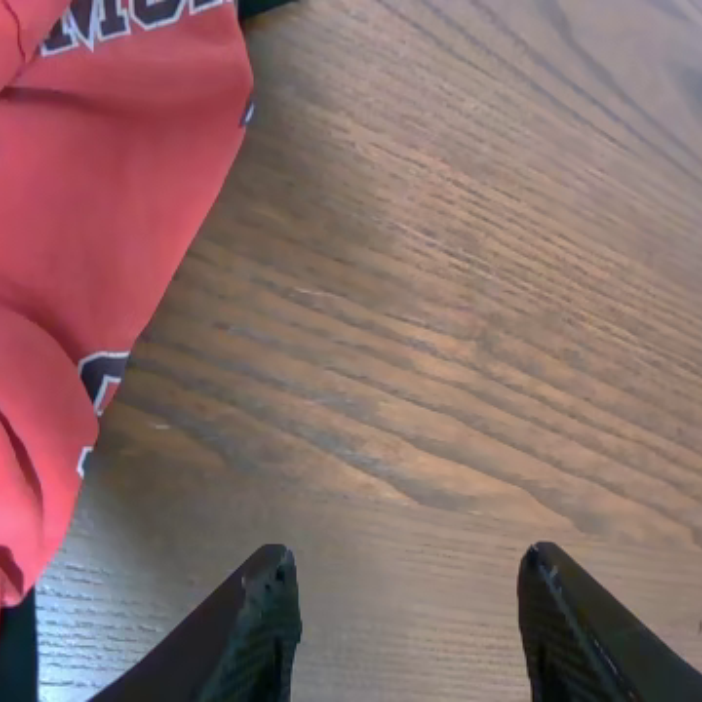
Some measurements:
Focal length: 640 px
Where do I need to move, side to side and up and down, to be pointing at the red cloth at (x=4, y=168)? 11.1 centimeters to the left and 4.1 centimeters up
